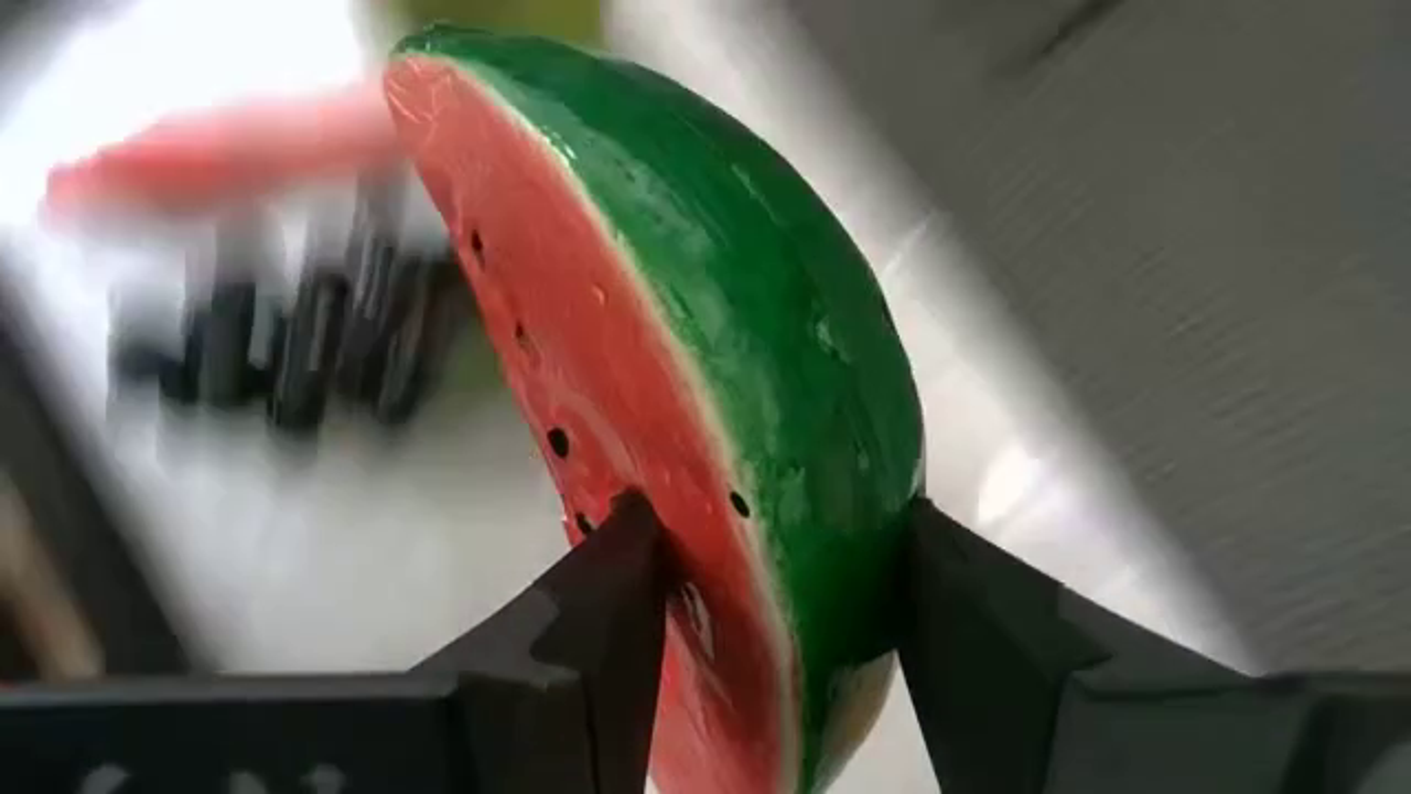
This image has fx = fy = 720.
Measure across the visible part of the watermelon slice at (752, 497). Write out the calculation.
Physical span ≈ 9.8 cm
Edges: (576, 48), (853, 752)
Span in pixels = √((853 - 576)² + (752 - 48)²) = 757 px
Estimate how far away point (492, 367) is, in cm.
23.3
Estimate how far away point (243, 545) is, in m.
0.24
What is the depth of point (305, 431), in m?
0.21
